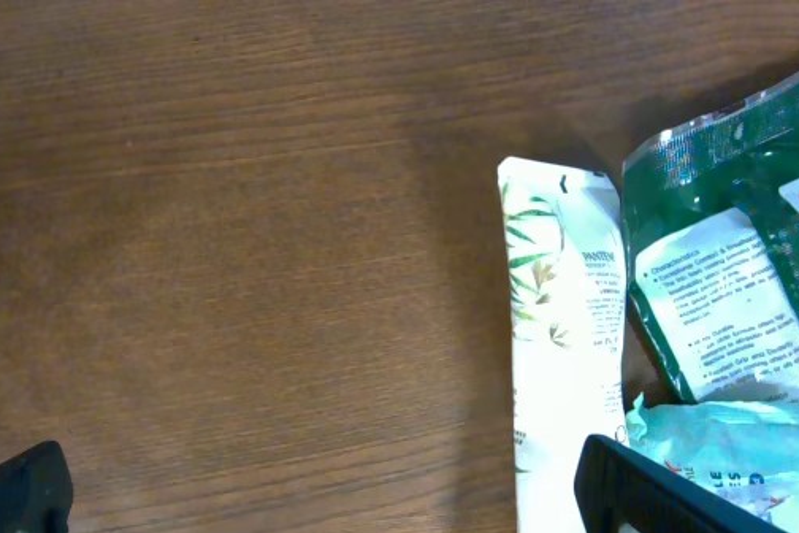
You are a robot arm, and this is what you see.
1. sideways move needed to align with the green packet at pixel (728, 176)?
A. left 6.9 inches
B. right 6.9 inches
B
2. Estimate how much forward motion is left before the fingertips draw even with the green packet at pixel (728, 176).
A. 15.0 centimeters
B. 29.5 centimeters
A
